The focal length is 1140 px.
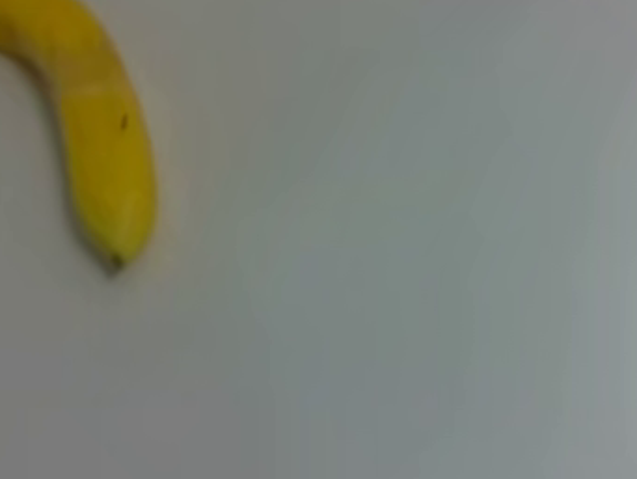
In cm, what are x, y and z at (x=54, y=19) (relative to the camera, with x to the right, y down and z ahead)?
(-10.8, -9.1, 49.3)

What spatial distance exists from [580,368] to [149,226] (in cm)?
17.3

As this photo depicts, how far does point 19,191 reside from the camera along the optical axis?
479mm

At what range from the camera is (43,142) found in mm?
494

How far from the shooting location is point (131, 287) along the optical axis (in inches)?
17.58

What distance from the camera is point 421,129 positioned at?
1.583 feet

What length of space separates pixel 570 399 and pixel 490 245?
7.4cm

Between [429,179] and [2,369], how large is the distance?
0.586ft

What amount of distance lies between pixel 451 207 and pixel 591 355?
0.085 metres

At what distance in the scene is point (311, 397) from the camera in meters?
0.412

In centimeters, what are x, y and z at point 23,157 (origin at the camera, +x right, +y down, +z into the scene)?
(-12.1, -3.3, 49.0)

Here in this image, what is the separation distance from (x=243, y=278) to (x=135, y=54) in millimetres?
132

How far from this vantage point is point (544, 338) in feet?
1.372

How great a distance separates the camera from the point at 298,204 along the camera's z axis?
18.27 inches

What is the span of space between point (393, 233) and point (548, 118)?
3.48 inches

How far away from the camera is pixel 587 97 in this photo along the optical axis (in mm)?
486

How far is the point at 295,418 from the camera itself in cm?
40.7

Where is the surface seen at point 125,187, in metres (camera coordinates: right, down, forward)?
(-0.073, -0.020, 0.447)
